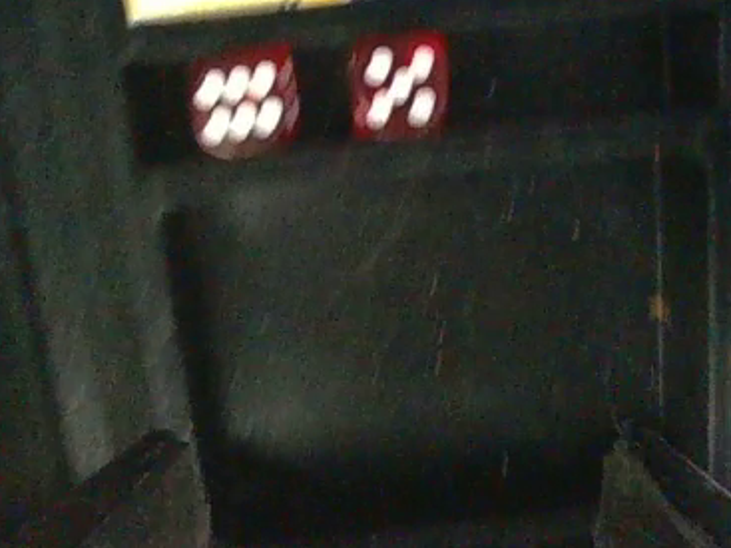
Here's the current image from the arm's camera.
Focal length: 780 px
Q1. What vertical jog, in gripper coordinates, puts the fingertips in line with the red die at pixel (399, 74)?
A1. 3.3 cm up

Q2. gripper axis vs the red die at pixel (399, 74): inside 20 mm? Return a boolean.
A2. False

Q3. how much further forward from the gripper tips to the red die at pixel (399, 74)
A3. 5.5 cm

